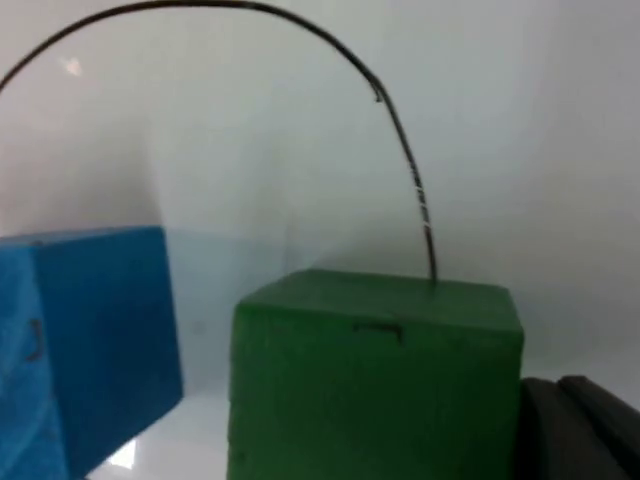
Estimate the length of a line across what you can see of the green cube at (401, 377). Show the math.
Actual size ≈ 4.7 cm
Endpoints: (232, 373), (518, 380)
Size in the image = √((518 - 232)² + (380 - 373)²) = 286 px
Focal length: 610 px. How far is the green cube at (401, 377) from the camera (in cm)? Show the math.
Distance = focal length · actual size / size in the image = 610 · 4.7 / 286 = 10.0 cm
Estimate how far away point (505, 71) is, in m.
0.139
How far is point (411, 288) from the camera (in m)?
0.132
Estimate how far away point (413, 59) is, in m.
0.144
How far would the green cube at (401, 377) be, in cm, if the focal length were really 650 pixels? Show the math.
Distance = focal length · actual size / size in the image = 650 · 4.7 / 286 = 10.7 cm
